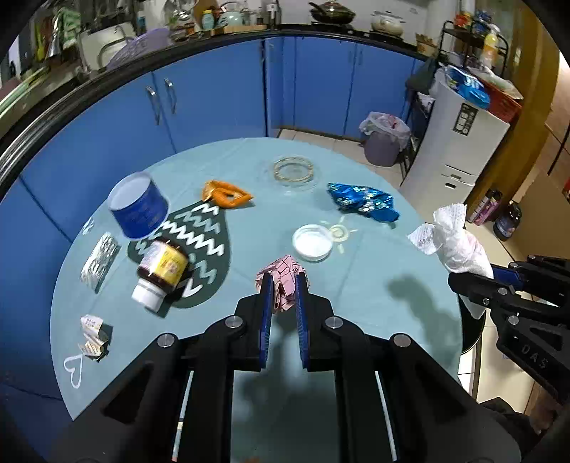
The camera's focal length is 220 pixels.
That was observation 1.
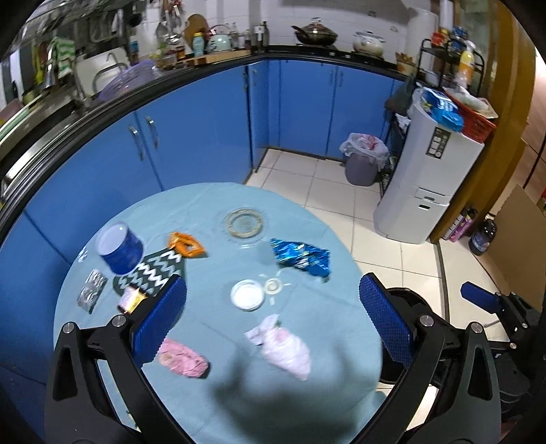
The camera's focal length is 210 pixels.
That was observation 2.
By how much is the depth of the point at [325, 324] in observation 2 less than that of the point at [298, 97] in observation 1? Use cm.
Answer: 109.3 centimeters
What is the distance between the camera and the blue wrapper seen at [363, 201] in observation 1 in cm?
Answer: About 24.8 centimeters
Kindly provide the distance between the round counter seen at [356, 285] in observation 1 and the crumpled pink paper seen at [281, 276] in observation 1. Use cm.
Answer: About 10.6 centimeters
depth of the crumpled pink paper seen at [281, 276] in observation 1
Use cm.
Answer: About 13.2 centimeters
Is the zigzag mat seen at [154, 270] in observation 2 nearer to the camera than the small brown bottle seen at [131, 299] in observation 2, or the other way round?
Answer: The small brown bottle
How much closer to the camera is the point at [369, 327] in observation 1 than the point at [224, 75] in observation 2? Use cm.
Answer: 56.4 centimeters
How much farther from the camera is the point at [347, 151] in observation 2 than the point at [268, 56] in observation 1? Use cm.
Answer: 40.8 centimeters
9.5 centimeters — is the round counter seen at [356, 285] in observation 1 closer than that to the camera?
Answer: No
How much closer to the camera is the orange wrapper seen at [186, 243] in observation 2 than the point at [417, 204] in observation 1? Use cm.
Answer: 67.2 centimeters
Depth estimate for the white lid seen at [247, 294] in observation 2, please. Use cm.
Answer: About 25.8 centimeters
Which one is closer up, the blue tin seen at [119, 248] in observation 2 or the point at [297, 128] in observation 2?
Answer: The blue tin seen at [119, 248] in observation 2
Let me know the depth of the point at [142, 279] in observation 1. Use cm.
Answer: About 16.9 centimeters
